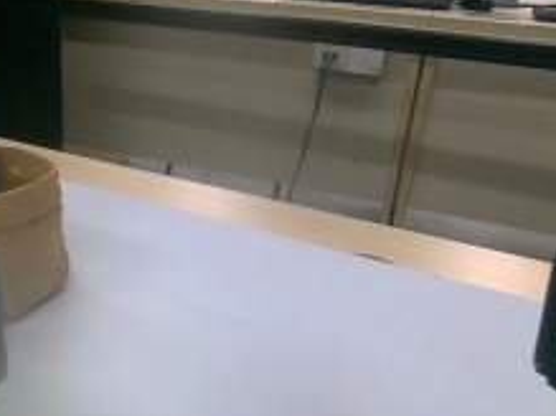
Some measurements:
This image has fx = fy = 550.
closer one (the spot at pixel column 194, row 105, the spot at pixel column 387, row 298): spot at pixel column 387, row 298
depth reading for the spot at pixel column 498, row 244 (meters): 1.5
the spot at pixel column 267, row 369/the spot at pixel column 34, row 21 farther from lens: spot at pixel column 34, row 21
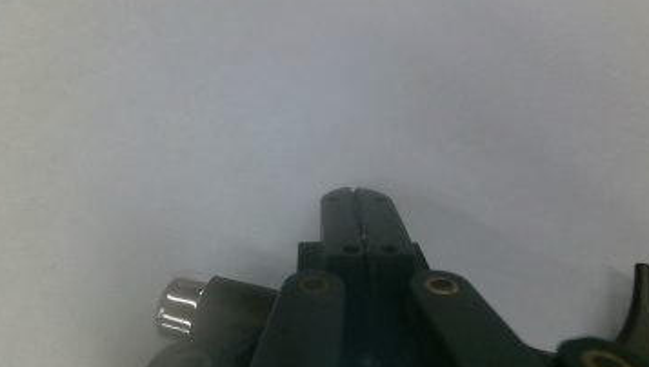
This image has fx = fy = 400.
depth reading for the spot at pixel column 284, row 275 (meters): 0.1
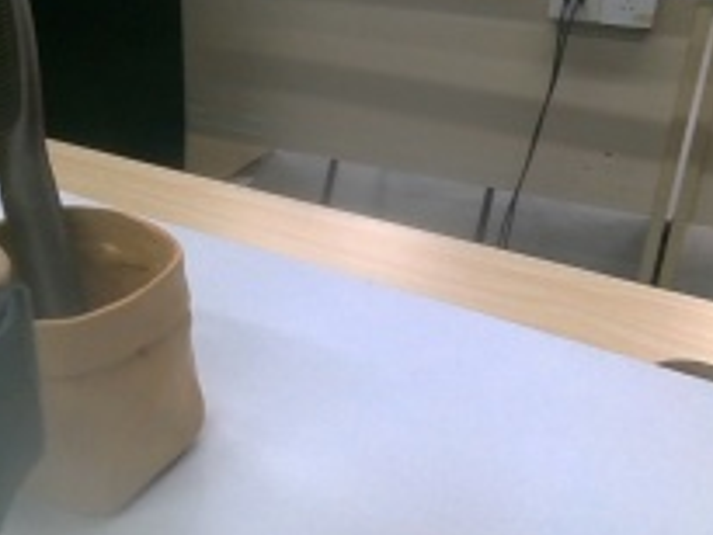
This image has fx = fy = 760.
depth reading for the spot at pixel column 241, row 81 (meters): 1.7
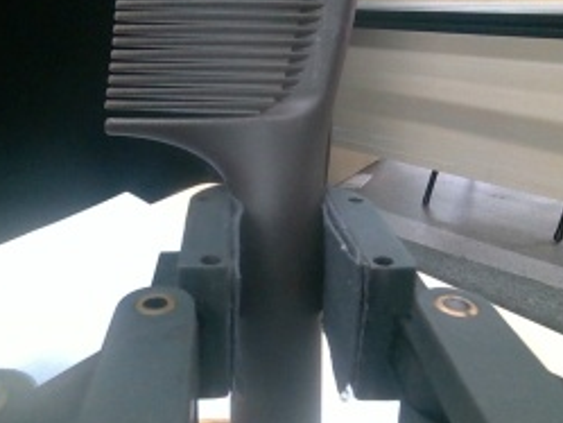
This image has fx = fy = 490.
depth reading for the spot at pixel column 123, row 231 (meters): 0.4
